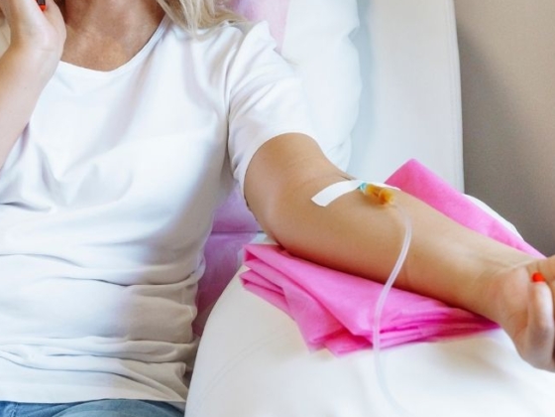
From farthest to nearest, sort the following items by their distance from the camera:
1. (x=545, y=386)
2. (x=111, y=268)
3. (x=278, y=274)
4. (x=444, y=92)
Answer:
(x=444, y=92), (x=111, y=268), (x=278, y=274), (x=545, y=386)

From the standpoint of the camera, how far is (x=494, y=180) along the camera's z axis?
158cm

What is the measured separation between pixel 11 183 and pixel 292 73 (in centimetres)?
37

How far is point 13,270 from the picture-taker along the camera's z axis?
109cm

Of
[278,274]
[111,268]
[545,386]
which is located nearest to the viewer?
[545,386]

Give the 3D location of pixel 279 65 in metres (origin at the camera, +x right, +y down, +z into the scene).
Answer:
(0.00, -0.18, 1.23)

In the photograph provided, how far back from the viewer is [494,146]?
1564 millimetres

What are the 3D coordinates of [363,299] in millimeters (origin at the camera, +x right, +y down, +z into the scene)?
(73, 78, 837)

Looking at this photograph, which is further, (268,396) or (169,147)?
(169,147)

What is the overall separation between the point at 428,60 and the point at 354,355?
2.37 feet

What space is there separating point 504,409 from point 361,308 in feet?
0.46

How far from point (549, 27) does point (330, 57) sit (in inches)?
15.6

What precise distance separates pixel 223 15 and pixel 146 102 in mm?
186

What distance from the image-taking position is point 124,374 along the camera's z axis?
1076 millimetres

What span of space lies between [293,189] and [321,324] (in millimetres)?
235

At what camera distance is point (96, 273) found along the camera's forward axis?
1107mm

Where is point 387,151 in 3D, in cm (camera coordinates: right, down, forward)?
(16, -8, 140)

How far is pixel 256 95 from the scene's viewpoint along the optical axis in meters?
1.16

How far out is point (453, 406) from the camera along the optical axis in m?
0.75

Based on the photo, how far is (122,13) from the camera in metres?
1.23

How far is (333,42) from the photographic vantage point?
134cm

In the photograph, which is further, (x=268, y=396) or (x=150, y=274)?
(x=150, y=274)
